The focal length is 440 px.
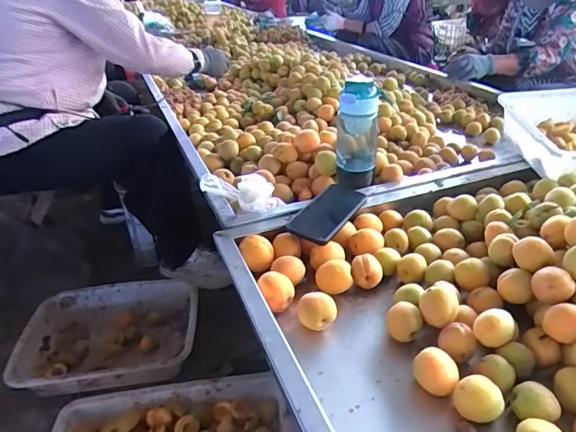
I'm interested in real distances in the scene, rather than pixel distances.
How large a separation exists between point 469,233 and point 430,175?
16.4 centimetres

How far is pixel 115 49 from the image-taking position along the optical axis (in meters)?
1.256

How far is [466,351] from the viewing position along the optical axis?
20.42 inches

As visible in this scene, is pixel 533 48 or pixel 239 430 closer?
pixel 239 430

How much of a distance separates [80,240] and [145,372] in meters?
0.803

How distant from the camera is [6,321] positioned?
137.0 cm

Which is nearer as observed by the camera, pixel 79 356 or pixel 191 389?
pixel 191 389

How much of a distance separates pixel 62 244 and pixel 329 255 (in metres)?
1.194

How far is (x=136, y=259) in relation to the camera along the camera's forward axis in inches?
58.81

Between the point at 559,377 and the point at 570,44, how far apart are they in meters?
1.394

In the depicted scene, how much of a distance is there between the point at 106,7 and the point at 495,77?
118.6 centimetres

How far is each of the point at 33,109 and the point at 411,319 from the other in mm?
1082

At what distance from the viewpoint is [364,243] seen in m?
0.708

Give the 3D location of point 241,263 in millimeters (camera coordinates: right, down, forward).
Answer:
(-66, 68, 640)

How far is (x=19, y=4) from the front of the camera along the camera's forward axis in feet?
3.835

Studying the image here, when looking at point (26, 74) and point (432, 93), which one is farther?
point (432, 93)

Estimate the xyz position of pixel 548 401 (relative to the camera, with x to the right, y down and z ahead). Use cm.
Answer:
(27.6, 19.7, 44.6)

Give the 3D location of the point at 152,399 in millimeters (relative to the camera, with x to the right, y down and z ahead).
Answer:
(-257, 352, 869)

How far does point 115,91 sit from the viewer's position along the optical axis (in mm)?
1516

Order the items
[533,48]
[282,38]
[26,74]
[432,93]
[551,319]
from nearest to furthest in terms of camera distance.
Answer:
[551,319] → [26,74] → [533,48] → [432,93] → [282,38]

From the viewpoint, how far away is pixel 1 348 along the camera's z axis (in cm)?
123.0

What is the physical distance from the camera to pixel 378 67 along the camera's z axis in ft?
6.551

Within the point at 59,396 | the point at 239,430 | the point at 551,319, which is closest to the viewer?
the point at 551,319
